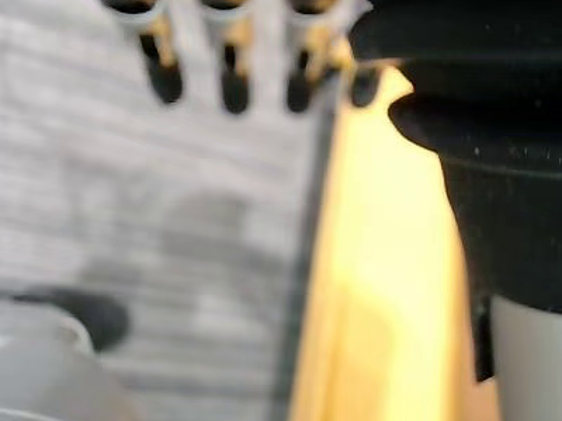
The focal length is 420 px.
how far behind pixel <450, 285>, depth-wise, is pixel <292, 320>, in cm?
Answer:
12.8cm
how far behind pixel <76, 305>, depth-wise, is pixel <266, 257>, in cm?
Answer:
10.9cm
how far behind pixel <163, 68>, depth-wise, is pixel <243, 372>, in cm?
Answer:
41.7cm
